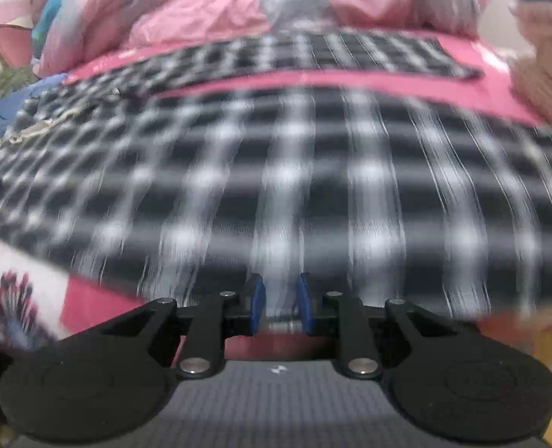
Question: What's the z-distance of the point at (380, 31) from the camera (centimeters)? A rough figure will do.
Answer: 50

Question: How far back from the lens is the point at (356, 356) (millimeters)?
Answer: 64

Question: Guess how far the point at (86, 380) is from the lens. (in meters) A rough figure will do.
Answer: 0.05

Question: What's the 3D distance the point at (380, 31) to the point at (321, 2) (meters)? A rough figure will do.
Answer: 0.15

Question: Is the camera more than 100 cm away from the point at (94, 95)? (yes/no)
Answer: No.

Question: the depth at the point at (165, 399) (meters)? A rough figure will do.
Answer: 0.05

